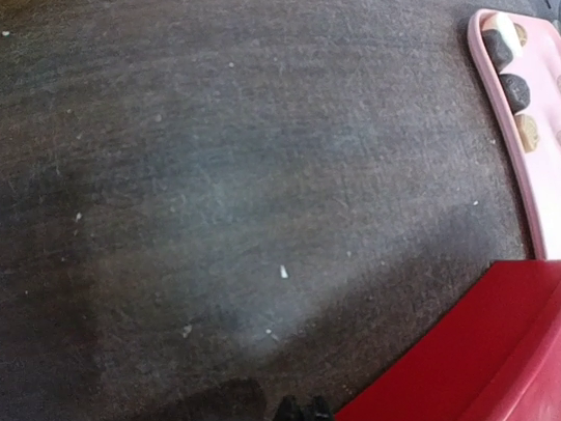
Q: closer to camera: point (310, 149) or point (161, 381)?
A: Point (161, 381)
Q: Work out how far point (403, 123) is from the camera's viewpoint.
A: 15.4 centimeters
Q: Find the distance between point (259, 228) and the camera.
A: 12.0 centimeters
